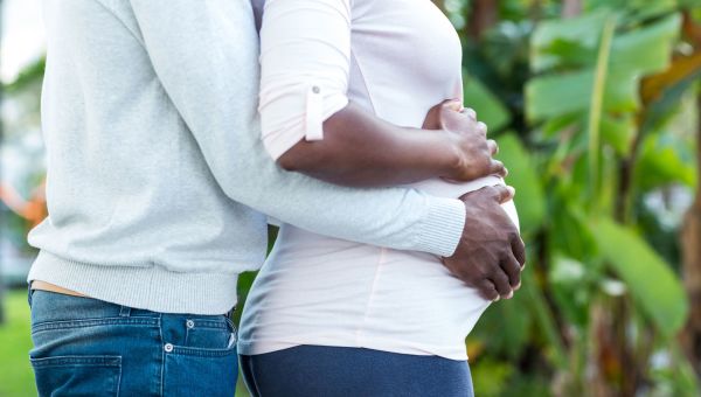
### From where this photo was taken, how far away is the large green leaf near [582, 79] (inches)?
around 134.7 inches

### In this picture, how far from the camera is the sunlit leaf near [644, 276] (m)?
around 3.722 meters

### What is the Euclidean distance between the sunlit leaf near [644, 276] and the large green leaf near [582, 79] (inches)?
around 23.5 inches

